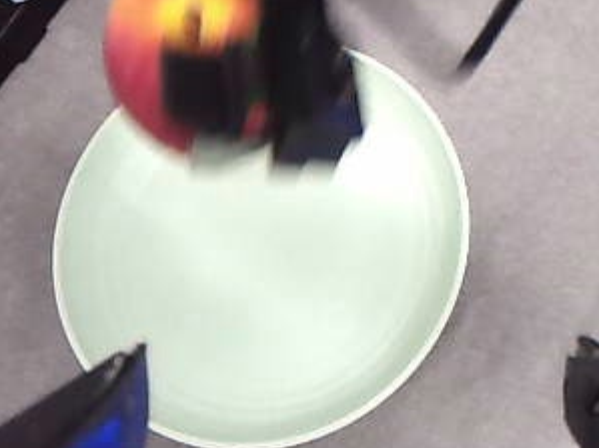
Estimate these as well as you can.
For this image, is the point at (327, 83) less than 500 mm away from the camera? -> Yes.
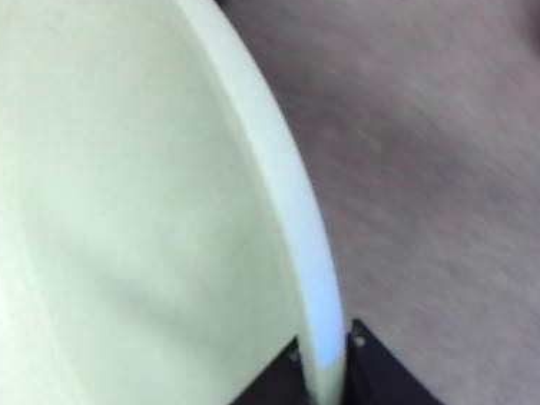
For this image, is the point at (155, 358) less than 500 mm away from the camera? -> Yes.
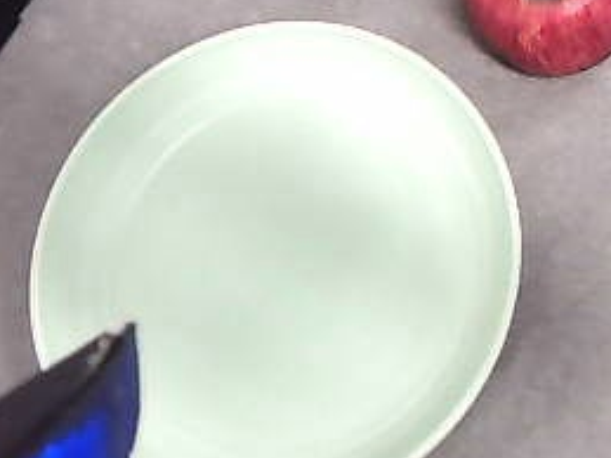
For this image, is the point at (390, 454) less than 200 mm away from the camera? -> No.
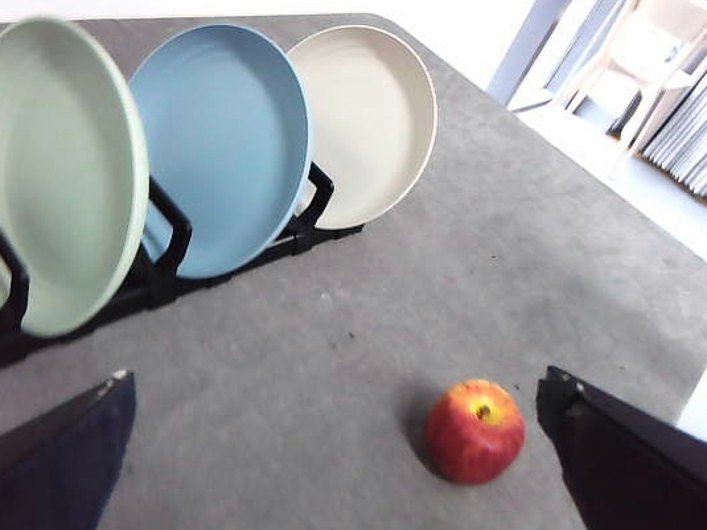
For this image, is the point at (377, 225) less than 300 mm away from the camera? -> No.
